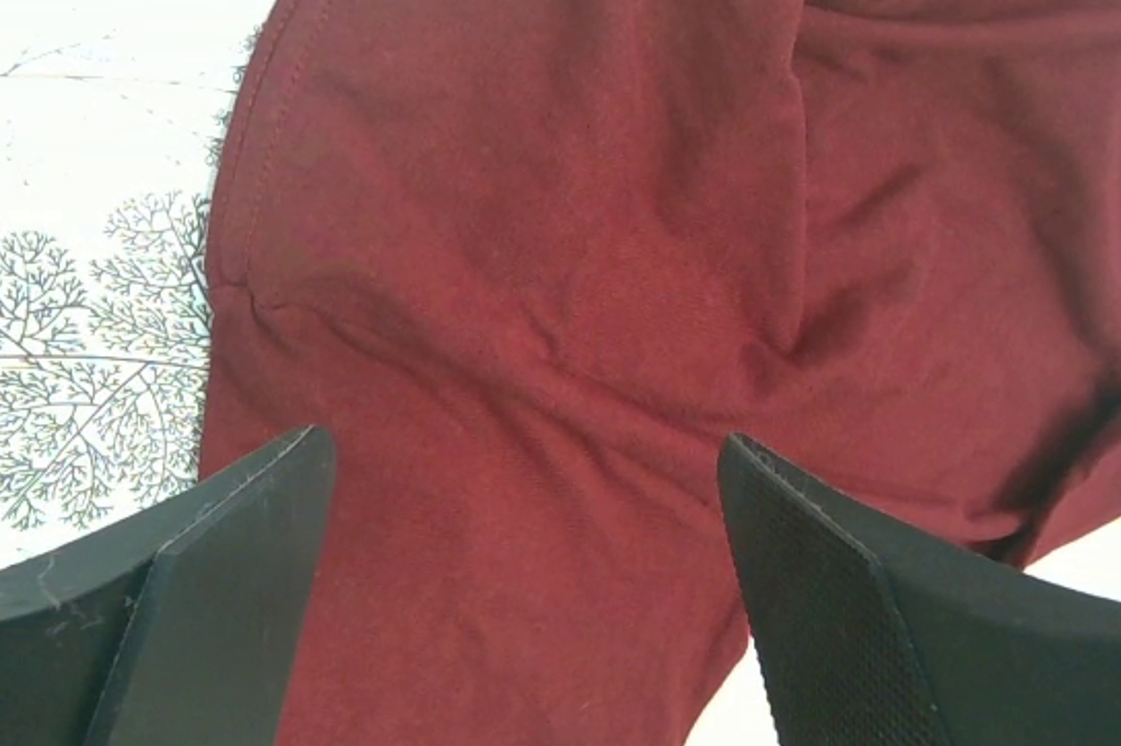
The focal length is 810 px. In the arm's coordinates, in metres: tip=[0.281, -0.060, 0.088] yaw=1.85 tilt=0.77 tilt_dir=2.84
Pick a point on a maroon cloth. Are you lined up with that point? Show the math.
Maroon cloth: pixel (639, 155)
Spot straight below the gripper: (391, 357)
Gap right in the picture: about 0.073 m
Gap up in the picture: about 0.051 m
Picture right, in the arm's axes = (cos(yaw), sin(yaw)) = (cos(1.85), sin(1.85)) = (-0.276, 0.961)
Picture up, in the arm's axes = (-sin(yaw), cos(yaw)) = (-0.961, -0.276)
Move = gap right * picture right + gap up * picture up = 0.073 * (-0.276, 0.961) + 0.051 * (-0.961, -0.276) = (-0.069, 0.056) m
Goal = tip + move = (0.281, -0.060) + (-0.069, 0.056) = (0.212, -0.004) m
Length of the move = sqrt((-0.069)^2 + 0.056^2) = 0.089 m
Lined up (within 0.02 m)? 0.089 >= 0.02, so no
